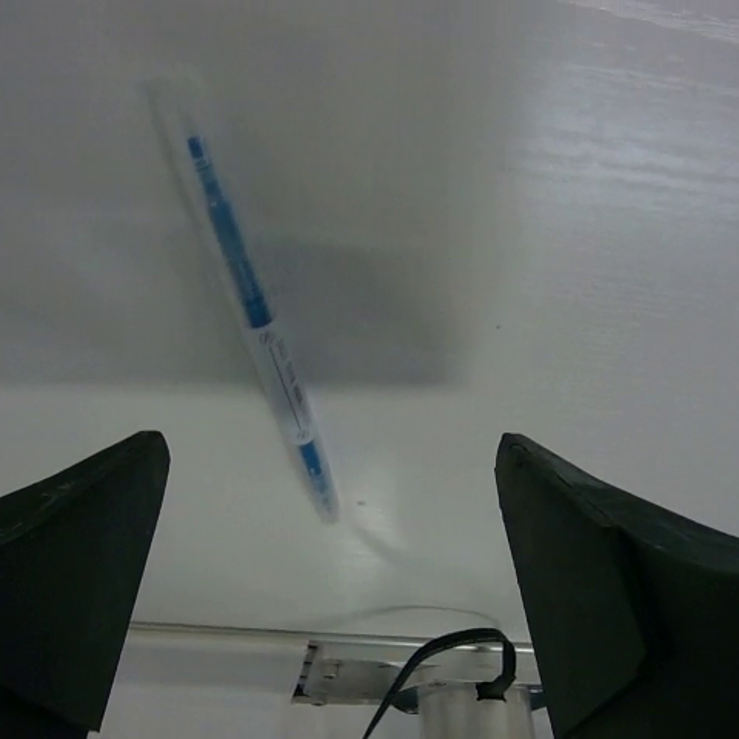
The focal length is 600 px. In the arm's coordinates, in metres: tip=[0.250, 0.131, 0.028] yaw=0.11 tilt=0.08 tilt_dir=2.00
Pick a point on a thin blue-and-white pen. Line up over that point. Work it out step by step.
Thin blue-and-white pen: at (248, 308)
Spot straight below the gripper: (332, 375)
Offset right in the image ≈ -0.019 m
Offset up in the image ≈ 0.026 m
Image right, in the arm's axes = (cos(yaw), sin(yaw)) = (cos(0.11), sin(0.11)) = (0.994, 0.110)
Image up, in the arm's axes = (-sin(yaw), cos(yaw)) = (-0.110, 0.994)
Move = offset right × image right + offset up × image up = -0.019 × (0.994, 0.110) + 0.026 × (-0.110, 0.994) = (-0.022, 0.024) m
Goal = tip + move = (0.250, 0.131) + (-0.022, 0.024) = (0.228, 0.155) m
Length of the move = √((-0.022)² + 0.024²) = 0.033 m
Lined up already (within 0.02 m)? 0.033 ≥ 0.02, so no
